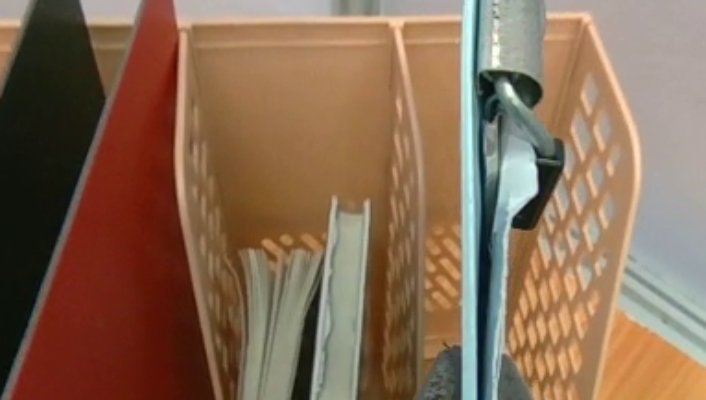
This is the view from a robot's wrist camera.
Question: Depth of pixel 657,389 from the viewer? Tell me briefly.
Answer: 51.3 centimeters, roughly.

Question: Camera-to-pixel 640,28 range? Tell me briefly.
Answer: About 51.8 centimeters.

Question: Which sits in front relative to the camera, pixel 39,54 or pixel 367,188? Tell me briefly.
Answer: Pixel 39,54.

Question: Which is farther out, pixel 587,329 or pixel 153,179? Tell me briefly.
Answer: Pixel 587,329 is more distant.

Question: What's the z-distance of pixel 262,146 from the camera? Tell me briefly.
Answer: Roughly 36.7 centimeters from the viewpoint.

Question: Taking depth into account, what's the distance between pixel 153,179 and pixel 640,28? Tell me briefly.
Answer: About 36.6 centimeters.

